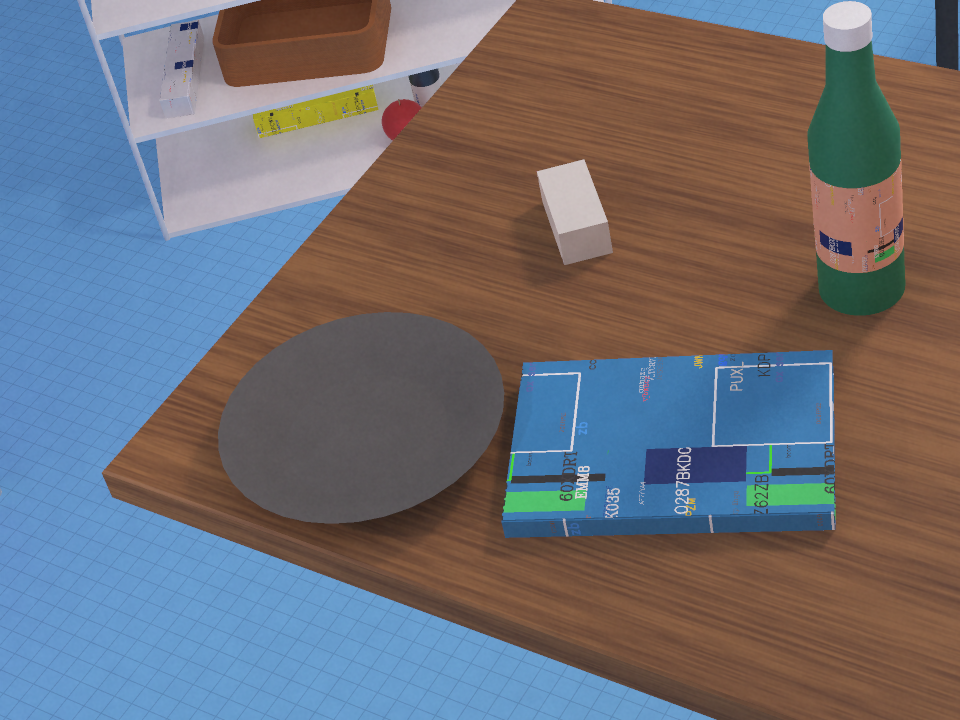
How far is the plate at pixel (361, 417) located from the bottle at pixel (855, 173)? 38 cm
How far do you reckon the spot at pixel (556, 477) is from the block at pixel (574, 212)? 25 cm
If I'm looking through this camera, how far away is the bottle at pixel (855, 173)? 133 cm
